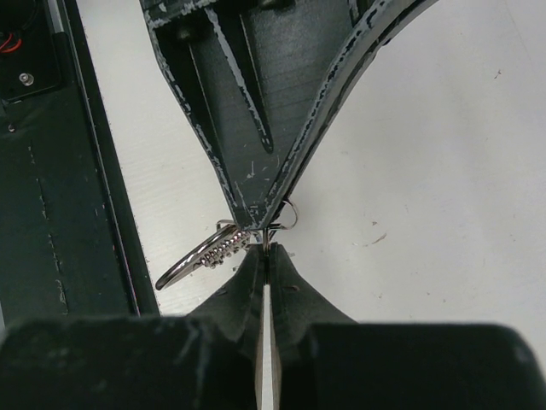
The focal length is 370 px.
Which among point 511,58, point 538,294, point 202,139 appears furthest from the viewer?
point 511,58

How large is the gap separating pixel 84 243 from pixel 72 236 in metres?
0.015

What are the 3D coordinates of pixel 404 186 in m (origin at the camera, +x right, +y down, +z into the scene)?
(0.133, -0.018, 0.373)

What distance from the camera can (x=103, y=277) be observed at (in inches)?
14.63

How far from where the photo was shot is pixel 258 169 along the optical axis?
0.135m

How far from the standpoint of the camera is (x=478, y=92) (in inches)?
15.08

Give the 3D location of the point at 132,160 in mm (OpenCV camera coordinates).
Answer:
(-147, -47, 384)

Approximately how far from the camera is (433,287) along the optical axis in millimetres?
360

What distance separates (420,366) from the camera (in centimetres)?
3.1

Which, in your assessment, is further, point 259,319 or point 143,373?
point 259,319

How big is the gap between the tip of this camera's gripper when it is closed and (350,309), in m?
0.239

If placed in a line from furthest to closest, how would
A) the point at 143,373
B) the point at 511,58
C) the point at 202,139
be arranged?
1. the point at 511,58
2. the point at 202,139
3. the point at 143,373

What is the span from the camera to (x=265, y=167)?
0.439ft

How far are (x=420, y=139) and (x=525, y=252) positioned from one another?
0.497 feet

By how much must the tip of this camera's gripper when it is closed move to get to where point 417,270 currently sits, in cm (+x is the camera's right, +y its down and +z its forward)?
(14.5, 4.5, 21.3)

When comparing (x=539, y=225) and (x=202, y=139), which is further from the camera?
(x=539, y=225)

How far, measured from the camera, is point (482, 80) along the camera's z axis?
0.385 metres

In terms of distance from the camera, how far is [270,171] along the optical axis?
0.437 feet

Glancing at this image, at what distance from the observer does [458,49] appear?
390 millimetres

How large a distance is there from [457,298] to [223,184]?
1.016 feet

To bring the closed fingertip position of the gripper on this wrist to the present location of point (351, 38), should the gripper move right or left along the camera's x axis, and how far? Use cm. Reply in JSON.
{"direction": "right", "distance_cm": 2.3}

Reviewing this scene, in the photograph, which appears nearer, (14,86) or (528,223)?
(528,223)

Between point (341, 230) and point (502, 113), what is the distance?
0.207 meters

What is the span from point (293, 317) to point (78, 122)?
0.397 meters

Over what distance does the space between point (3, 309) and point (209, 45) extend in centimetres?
38.8

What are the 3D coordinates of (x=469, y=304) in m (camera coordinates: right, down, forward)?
(0.192, 0.097, 0.357)

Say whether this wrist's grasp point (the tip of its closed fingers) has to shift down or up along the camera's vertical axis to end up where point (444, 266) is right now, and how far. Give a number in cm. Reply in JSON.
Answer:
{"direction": "down", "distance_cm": 4.1}
